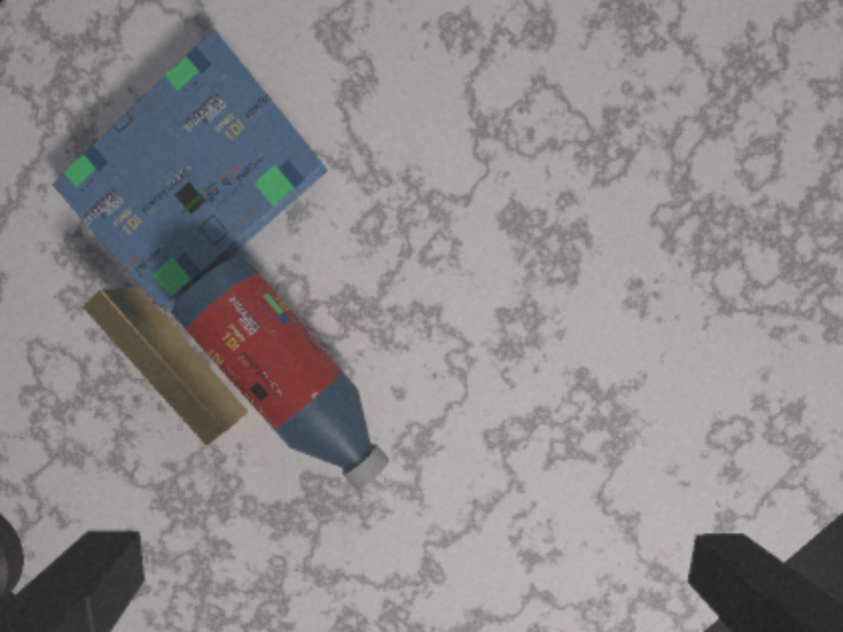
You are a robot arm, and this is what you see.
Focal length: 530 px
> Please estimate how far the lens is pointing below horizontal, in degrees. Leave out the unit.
85
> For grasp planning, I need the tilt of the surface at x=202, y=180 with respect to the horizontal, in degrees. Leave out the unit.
0
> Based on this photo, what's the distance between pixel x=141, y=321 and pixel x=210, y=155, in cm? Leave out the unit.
11.2
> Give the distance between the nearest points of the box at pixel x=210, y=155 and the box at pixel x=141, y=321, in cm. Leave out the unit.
0.9
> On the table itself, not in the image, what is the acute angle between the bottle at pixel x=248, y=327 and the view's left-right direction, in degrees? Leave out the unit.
51
